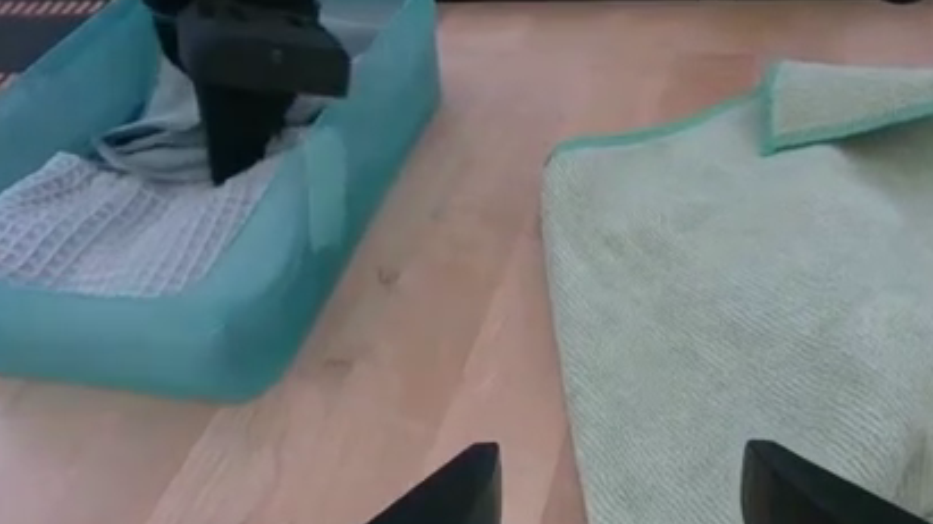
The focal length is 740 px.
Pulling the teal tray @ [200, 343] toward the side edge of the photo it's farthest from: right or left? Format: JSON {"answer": "right"}
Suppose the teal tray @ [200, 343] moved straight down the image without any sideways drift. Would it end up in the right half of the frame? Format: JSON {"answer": "no"}
